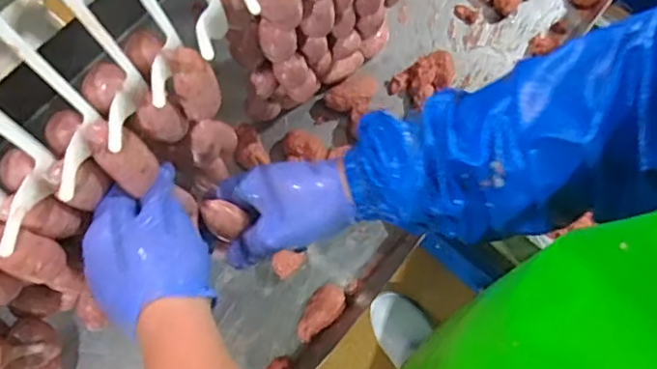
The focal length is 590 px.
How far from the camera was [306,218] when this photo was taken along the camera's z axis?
1.461ft

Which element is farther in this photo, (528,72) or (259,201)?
(259,201)

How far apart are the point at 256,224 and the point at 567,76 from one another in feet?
0.801

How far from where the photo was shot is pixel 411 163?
16.13 inches

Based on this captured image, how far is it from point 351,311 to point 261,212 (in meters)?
0.223

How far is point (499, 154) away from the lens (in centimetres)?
39.5

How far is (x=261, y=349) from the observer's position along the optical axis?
0.646m

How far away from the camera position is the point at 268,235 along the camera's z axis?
1.470ft

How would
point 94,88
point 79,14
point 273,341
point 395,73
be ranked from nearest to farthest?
point 79,14 → point 94,88 → point 273,341 → point 395,73

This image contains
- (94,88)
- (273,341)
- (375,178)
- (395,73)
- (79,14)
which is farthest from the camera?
(395,73)

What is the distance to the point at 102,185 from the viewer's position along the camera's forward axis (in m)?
0.389

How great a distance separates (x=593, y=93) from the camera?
0.356m

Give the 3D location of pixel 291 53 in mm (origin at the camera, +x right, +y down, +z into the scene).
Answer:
(-32, -111, 500)

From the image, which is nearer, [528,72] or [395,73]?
[528,72]

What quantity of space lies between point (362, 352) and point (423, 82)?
2.531ft

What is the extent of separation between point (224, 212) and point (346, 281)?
24.1 cm

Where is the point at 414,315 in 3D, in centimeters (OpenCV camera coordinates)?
(18.2, 27.8, 124.9)

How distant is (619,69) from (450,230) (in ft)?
0.517

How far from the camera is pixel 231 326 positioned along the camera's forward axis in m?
0.651

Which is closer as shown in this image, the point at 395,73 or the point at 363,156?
the point at 363,156

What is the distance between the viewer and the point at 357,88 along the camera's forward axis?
687mm

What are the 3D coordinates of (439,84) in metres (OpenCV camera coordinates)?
(0.133, -0.120, 0.706)

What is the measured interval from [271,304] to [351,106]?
0.242m
